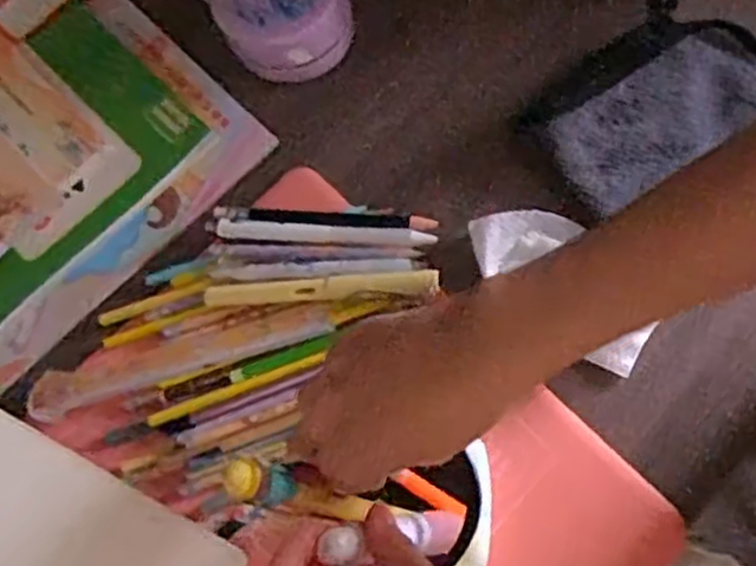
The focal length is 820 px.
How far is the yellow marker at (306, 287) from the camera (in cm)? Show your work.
Edges: (203, 299), (437, 283)
Actual size across the view ~ 13.9 cm
Apparent size = sqrt((437 - 203)**2 + (299 - 283)**2) = 235 px
Depth = focal length * actual size / apparent size = 820 * 13.9 / 235 = 48.5 cm
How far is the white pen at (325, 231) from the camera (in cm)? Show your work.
Edges: (214, 230), (436, 237)
Actual size across the view ~ 13.6 cm
Apparent size = sqrt((436 - 214)**2 + (237 - 230)**2) = 222 px
Depth = focal length * actual size / apparent size = 820 * 13.6 / 222 = 50.2 cm
